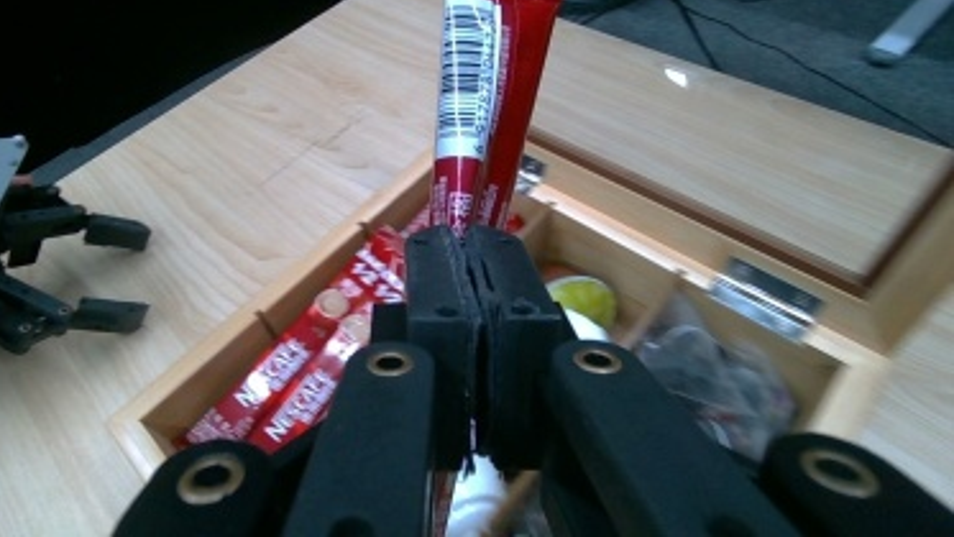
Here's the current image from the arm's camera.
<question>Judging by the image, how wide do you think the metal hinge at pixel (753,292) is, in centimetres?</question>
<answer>2.1 centimetres</answer>
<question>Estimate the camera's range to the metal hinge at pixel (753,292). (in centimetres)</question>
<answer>23.8 centimetres</answer>
